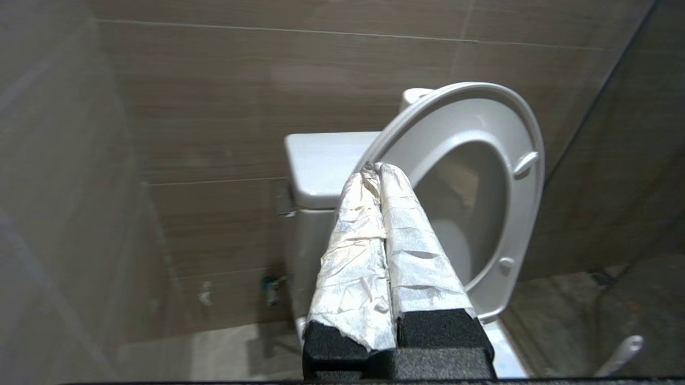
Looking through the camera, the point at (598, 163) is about ninety-seven centimetres away.
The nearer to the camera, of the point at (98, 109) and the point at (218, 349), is the point at (98, 109).
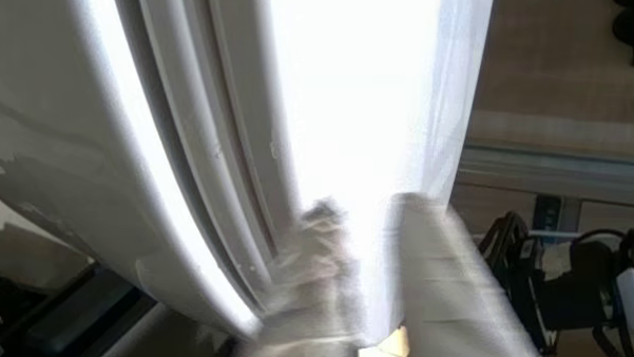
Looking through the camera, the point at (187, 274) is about twenty-two centimetres away.
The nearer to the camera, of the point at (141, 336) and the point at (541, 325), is the point at (141, 336).
